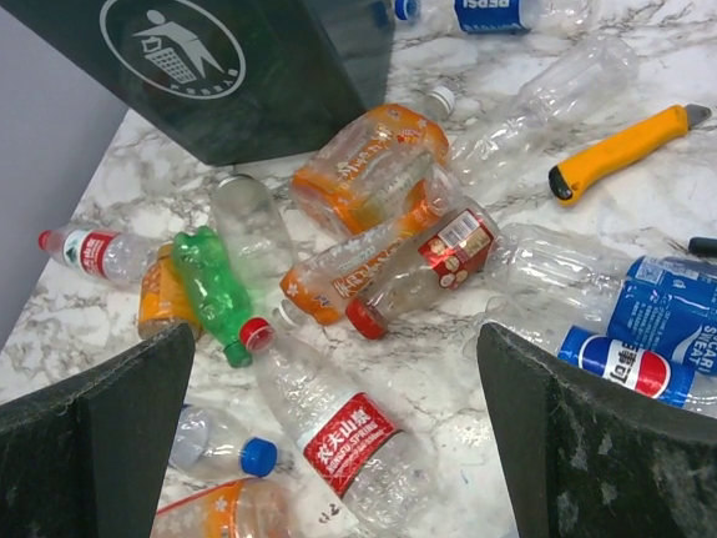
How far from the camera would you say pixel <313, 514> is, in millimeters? 408 millimeters.
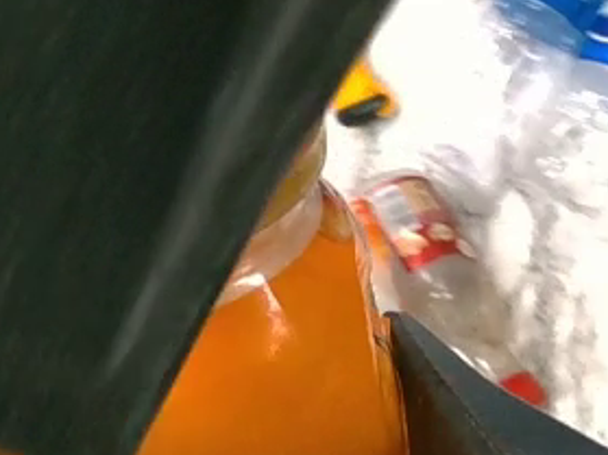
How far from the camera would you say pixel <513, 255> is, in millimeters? 476 millimeters.
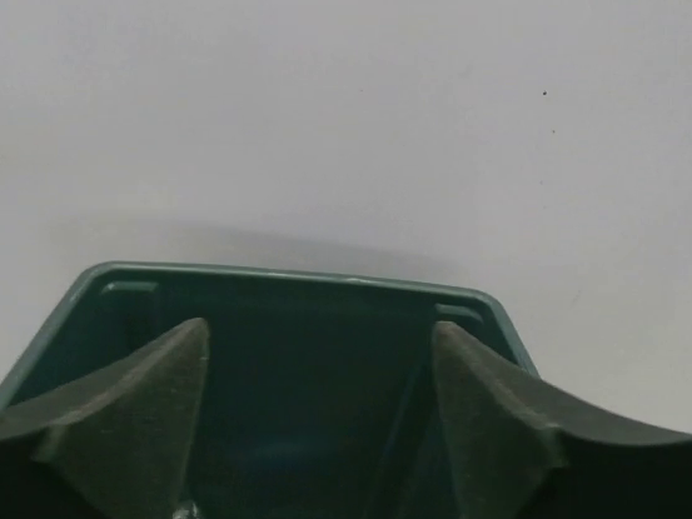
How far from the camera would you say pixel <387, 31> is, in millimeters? 350 millimeters.
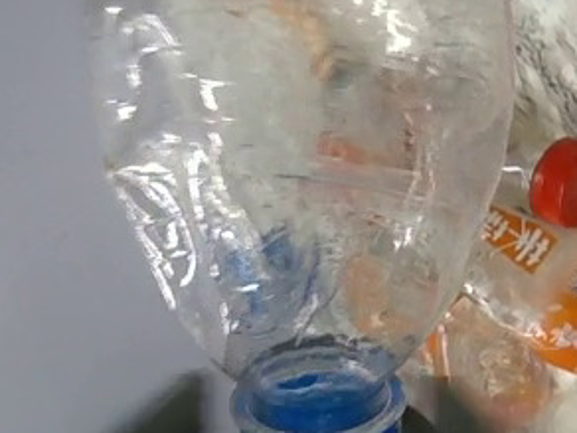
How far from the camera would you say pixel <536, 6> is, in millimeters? 374 millimeters.
